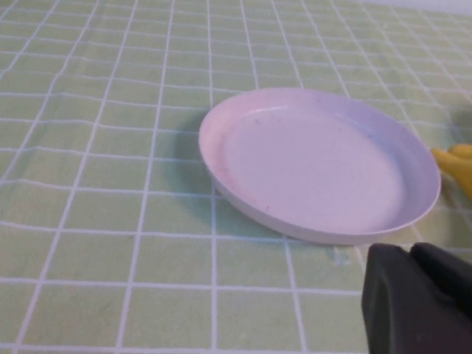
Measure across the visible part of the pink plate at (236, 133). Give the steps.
Real span ≈ 17.8 cm
Edge pixels: (198, 135), (437, 199)
Apparent span = √((437 - 198)² + (199 - 135)²) = 247 px
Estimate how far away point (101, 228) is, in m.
0.283
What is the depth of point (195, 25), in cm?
56.2
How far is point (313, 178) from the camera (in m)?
0.345
